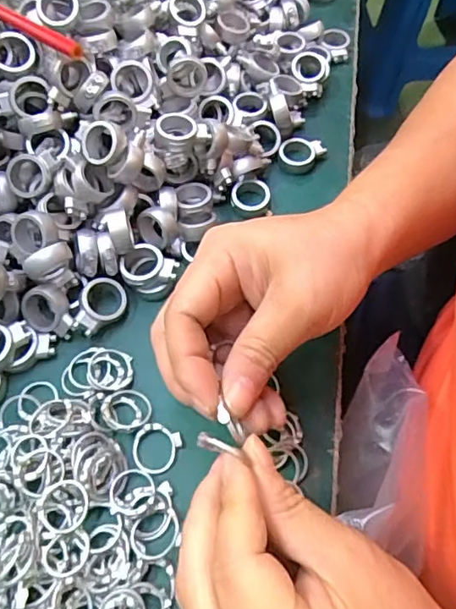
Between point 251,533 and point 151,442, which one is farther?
point 151,442

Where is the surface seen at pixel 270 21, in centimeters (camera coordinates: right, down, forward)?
(3.4, -22.6, 40.9)

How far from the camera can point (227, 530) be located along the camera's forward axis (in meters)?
0.197

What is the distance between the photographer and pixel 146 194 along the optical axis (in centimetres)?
33.6

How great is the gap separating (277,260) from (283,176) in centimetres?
15.3

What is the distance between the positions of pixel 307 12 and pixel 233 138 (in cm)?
18.0

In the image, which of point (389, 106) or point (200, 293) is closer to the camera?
point (200, 293)

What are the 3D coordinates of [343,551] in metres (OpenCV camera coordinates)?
(0.040, 0.084, 0.200)

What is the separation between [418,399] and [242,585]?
0.458 ft

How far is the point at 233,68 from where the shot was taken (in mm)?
376

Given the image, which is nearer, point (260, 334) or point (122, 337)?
point (260, 334)

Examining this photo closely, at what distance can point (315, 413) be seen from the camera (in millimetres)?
297

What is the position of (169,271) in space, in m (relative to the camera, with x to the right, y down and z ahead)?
(-0.034, -0.020, 0.320)

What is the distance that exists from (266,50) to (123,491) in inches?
12.05

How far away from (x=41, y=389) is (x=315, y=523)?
169 millimetres

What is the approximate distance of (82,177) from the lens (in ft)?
1.035

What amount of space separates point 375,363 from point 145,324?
0.132m

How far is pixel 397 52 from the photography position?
1101 mm

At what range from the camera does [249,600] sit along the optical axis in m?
0.181

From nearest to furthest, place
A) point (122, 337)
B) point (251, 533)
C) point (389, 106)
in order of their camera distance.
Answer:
point (251, 533)
point (122, 337)
point (389, 106)

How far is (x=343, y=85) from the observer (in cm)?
40.6

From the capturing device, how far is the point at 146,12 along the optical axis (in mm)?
338

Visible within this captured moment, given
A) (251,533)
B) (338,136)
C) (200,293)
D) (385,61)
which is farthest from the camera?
(385,61)
